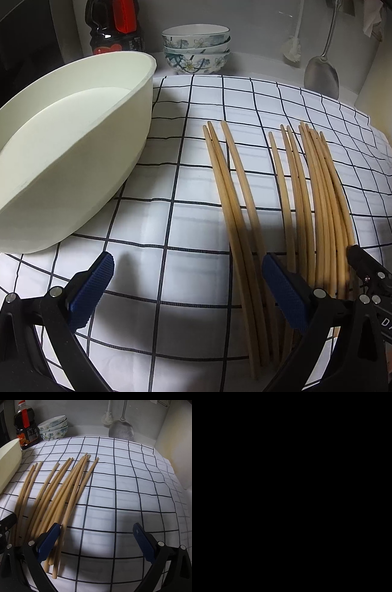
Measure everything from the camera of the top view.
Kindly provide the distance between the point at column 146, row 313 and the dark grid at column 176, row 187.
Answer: Around 10.2 centimeters.
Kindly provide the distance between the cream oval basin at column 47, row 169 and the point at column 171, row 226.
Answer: Around 9.6 centimeters.
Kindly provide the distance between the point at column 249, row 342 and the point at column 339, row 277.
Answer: Around 9.5 centimeters.
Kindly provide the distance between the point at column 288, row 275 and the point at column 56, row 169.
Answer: Around 12.6 centimeters.
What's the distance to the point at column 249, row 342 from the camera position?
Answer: Around 9.2 centimeters.
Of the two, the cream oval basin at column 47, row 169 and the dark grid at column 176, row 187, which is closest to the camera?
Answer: The cream oval basin.
